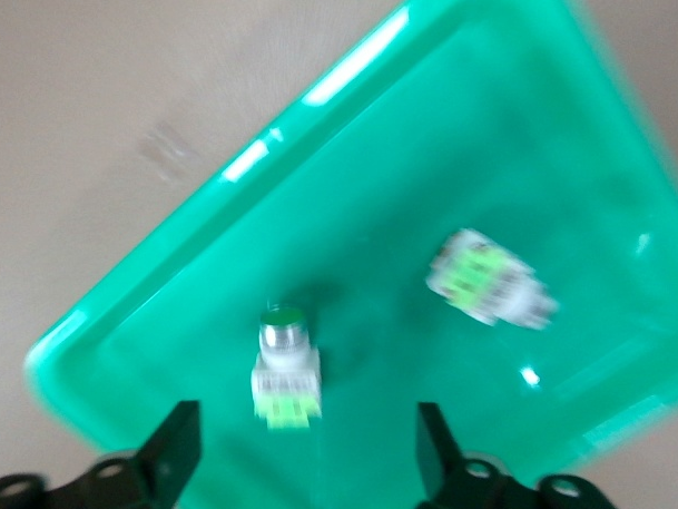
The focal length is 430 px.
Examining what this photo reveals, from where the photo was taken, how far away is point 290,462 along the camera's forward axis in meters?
0.289

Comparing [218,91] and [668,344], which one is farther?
[668,344]

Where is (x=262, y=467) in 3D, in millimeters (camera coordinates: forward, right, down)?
(288, -52, 143)

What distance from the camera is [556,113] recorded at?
21.1cm

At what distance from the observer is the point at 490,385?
0.270 meters

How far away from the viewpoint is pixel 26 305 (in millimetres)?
249

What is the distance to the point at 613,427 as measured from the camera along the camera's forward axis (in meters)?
0.258

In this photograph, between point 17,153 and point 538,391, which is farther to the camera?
point 538,391

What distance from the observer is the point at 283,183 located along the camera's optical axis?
0.225m

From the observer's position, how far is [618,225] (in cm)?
23.3

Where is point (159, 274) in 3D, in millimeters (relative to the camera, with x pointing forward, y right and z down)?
(229, -95, 11)

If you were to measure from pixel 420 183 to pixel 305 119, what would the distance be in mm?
69

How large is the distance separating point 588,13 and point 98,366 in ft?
1.031

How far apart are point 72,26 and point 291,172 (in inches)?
4.77

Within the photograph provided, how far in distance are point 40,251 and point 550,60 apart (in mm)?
278

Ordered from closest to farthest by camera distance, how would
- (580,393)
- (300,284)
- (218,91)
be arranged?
(218,91) → (300,284) → (580,393)

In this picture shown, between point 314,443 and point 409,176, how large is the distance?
0.184 metres

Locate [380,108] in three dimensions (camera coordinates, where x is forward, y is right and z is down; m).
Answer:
(0.212, 0.020, -0.072)

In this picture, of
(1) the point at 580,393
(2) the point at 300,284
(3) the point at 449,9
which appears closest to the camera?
(3) the point at 449,9

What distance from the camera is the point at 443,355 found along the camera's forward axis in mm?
262

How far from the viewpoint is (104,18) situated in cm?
19.8

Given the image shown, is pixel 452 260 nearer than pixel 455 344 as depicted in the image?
Yes

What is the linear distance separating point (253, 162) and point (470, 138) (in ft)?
0.357
